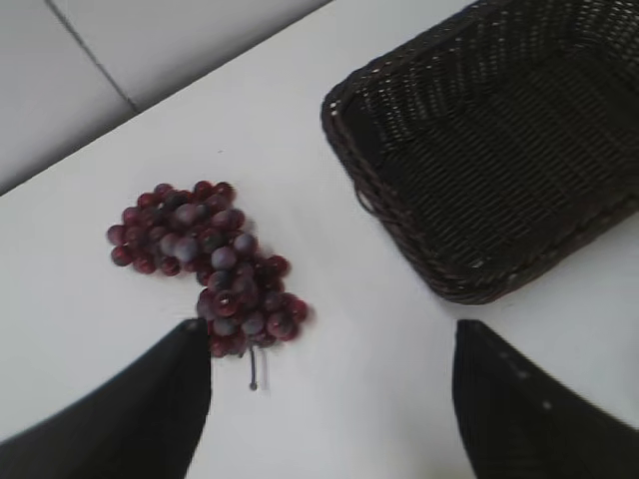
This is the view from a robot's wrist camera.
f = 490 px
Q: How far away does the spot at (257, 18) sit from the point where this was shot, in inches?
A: Around 20.2 inches
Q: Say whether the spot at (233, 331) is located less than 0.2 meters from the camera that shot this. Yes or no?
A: No
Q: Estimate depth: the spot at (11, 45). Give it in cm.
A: Around 41.4 centimeters
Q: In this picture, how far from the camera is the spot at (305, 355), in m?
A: Around 0.390 meters
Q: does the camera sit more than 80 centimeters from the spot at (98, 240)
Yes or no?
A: No
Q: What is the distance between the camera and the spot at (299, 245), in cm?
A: Around 41.8 centimeters
